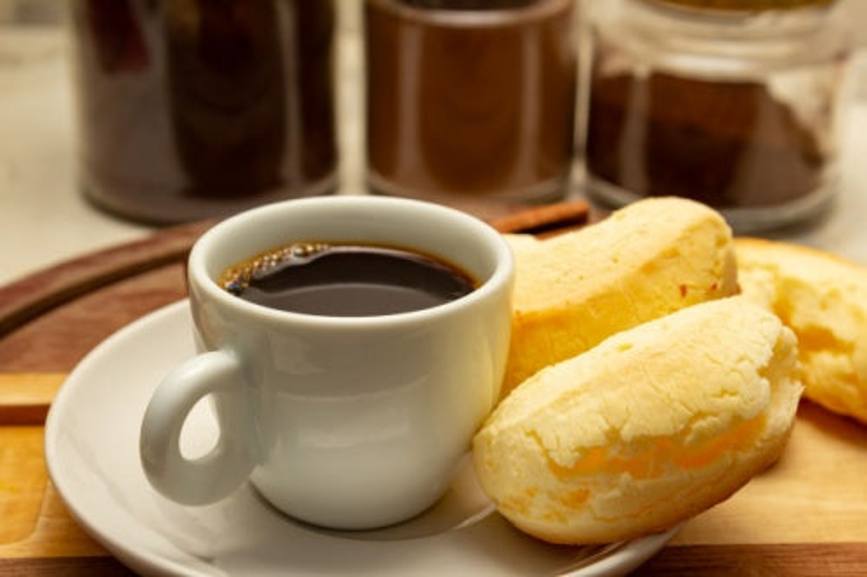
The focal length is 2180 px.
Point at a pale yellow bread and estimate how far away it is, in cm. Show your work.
Position in the image: (644, 425)
Edges: (491, 498), (796, 352)
Span in the image = √((796 − 491)² + (498 − 352)²) = 338 px
Physical span ≈ 6.4 cm
Distance = focal length × physical span / span in the image = 2180 × 6.4 / 338 = 41.3 cm
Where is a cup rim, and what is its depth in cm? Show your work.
Position in the image: (351, 323)
Edges: (188, 267), (514, 264)
Span in the image = √((514 − 188)² + (267 − 264)²) = 326 px
Physical span ≈ 6.4 cm
Distance = focal length × physical span / span in the image = 2180 × 6.4 / 326 = 42.8 cm
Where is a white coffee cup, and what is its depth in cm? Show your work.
Position in the image: (335, 373)
Edges: (148, 477), (512, 269)
Span in the image = √((512 − 148)² + (477 − 269)²) = 419 px
Physical span ≈ 8.1 cm
Distance = focal length × physical span / span in the image = 2180 × 8.1 / 419 = 42.1 cm
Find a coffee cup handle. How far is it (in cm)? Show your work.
Position in the image: (174, 416)
Edges: (184, 503), (217, 350)
Span in the image = √((217 − 184)² + (503 − 350)²) = 157 px
Physical span ≈ 3.0 cm
Distance = focal length × physical span / span in the image = 2180 × 3.0 / 157 = 41.7 cm
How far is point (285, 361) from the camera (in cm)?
41.2
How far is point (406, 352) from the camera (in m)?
0.412
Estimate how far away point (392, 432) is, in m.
0.421
